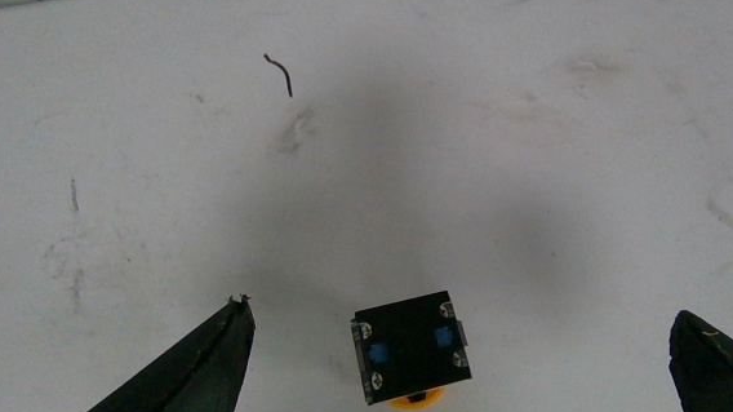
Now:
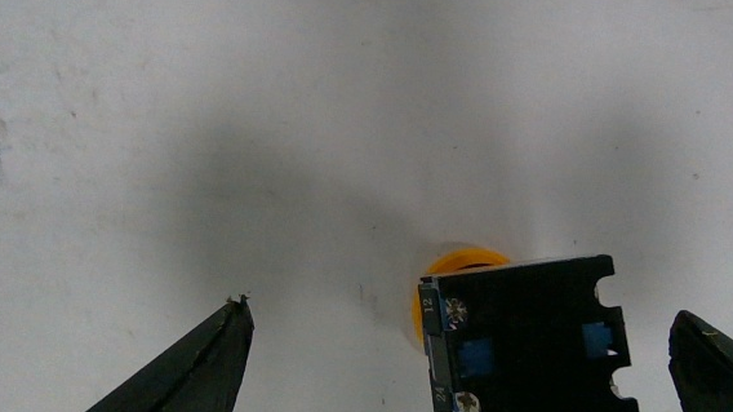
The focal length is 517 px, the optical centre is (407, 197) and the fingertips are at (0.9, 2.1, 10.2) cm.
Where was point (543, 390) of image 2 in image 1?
[416, 367]
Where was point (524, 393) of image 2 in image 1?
[405, 369]
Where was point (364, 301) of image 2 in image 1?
[333, 367]
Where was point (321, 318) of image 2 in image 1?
[303, 382]
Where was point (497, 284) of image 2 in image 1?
[386, 311]
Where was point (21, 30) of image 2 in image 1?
[95, 209]
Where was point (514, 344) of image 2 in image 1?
[398, 343]
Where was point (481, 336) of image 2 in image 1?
[380, 340]
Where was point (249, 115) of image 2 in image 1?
[248, 248]
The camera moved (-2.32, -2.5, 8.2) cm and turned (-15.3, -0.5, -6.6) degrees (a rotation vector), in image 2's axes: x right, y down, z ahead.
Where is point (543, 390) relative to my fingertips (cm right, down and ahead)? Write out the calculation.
Same point in image 1: (416, 367)
Lens distortion: small
Without the rotation = (416, 367) rotated by (15.3, 0.5, 6.6) degrees = (409, 224)
Parallax in y = 224 - 390 = -166 px
Pixels from centre = 224 - 197 = 27 px
Depth = (focal length * move down - pixels from centre * move ahead) / parallax = (517 * (-2.5) - 27 * 8.2) / (-166) = (-1292.5 - 221.4) / (-166) = -1513.9 / (-166) = 9.1 cm
Right of the camera = (x - centre x) * depth / focal length = (543 - 407) * 9.1 / 517 = 2.4 cm
Down from the camera = (y - centre y) * depth / focal length = (390 - 197) * 9.1 / 517 = 3.4 cm
Offset = (right, down, depth) - fingertips = (2.4, 3.4, 9.1) - (0.9, 2.1, 10.2) = (1.5, 1.3, -1.1) cm
Between the fingers? yes
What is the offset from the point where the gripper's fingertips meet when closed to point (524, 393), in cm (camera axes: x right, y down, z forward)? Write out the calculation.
Same point in image 1: (405, 369)
Lens distortion: small
Without the rotation = (405, 369) rotated by (15.3, 0.5, 6.6) degrees = (398, 224)
Parallax in y = 224 - 393 = -169 px
Pixels from centre = 224 - 197 = 27 px
Depth = (focal length * move down - pixels from centre * move ahead) / parallax = (517 * (-2.5) - 27 * 8.2) / (-169) = (-1292.5 - 221.4) / (-169) = -1513.9 / (-169) = 9.0 cm
Right of the camera = (x - centre x) * depth / focal length = (524 - 407) * 9.0 / 517 = 2.0 cm
Down from the camera = (y - centre y) * depth / focal length = (393 - 197) * 9.0 / 517 = 3.4 cm
Offset = (right, down, depth) - fingertips = (2.0, 3.4, 9.0) - (0.9, 2.1, 10.2) = (1.1, 1.3, -1.2) cm
Between the fingers? yes
